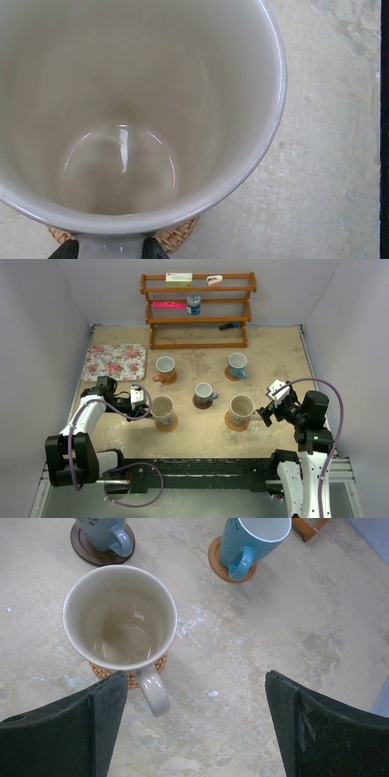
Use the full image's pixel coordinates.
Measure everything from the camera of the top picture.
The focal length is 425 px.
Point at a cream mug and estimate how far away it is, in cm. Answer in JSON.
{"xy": [111, 87], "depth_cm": 17.0}
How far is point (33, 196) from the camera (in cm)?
11.1
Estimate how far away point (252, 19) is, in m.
0.119
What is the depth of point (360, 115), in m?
0.271
